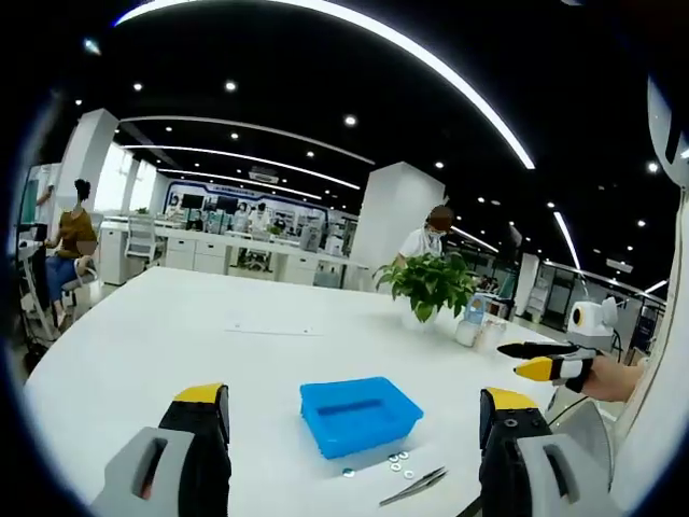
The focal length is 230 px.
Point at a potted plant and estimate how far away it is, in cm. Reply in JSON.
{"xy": [434, 282], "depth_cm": 73.4}
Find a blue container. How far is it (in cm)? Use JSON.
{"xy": [364, 414], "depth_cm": 34.5}
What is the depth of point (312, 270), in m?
2.890
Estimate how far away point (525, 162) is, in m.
1.636
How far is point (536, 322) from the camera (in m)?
4.215
